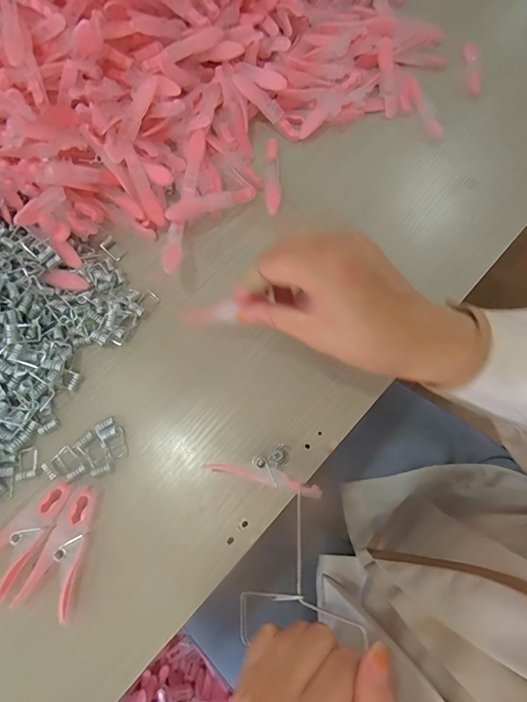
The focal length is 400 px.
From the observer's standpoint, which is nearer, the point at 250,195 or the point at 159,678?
the point at 250,195

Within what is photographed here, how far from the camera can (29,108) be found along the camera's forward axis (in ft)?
1.095

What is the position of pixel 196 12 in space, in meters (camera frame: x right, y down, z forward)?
(-0.061, -0.310, 0.366)

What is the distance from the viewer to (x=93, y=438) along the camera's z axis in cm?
29.4

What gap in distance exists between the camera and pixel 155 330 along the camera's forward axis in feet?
1.059

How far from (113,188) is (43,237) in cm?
7.7

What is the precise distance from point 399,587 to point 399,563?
23mm

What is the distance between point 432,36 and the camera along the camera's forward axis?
0.417 meters

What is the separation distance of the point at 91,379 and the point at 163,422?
0.068 meters

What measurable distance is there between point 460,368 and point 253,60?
34.4 centimetres

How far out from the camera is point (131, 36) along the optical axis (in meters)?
0.361

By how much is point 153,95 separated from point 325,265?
26.1 cm

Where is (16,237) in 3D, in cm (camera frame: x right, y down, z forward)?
(-20.1, -9.2, 32.5)

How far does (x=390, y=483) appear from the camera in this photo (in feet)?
1.519

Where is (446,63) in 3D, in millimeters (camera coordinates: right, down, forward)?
(190, -298, 413)

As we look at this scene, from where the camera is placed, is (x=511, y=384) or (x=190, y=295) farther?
(x=190, y=295)

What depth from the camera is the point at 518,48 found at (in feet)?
1.476

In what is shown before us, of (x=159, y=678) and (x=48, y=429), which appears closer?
(x=48, y=429)

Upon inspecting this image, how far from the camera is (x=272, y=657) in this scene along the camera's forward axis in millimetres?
225

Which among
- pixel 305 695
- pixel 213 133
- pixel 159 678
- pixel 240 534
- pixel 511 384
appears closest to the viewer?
pixel 305 695

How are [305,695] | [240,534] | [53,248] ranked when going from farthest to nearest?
[53,248]
[240,534]
[305,695]

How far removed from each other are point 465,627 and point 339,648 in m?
0.073

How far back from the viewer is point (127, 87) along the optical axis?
1.192ft
